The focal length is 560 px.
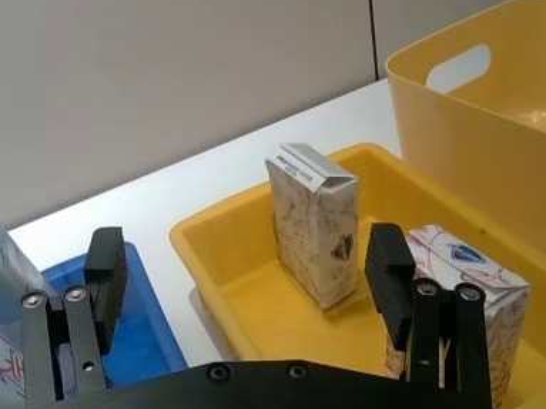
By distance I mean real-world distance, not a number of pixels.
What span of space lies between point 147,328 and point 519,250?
0.272m

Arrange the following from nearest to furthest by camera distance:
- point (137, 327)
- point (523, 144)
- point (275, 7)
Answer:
point (523, 144)
point (137, 327)
point (275, 7)

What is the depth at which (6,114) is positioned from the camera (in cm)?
51.9

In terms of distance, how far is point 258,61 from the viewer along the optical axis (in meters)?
0.647

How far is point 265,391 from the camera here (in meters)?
0.122

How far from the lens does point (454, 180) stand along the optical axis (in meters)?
0.444

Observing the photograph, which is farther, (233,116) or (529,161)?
(233,116)

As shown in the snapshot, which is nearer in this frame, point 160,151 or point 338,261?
point 338,261

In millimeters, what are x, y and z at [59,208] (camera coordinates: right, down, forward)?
(-233, 5, 594)

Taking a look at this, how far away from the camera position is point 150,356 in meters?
0.420

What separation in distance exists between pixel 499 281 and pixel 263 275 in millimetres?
235

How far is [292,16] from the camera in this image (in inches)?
25.30

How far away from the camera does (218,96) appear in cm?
64.0

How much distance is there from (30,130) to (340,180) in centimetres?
34.6

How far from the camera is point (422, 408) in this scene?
0.120 metres

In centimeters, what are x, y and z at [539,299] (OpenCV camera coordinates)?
(15.9, 5.7, 35.2)

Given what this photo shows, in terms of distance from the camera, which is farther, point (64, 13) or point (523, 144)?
point (64, 13)

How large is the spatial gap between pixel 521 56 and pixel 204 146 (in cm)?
34.3

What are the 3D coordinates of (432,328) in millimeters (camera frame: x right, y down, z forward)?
(42, 33, 153)

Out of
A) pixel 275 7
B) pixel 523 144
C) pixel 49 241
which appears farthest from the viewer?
pixel 275 7

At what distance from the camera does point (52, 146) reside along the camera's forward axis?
55.8 centimetres

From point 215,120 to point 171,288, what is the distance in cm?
24.9

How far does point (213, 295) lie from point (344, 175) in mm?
113
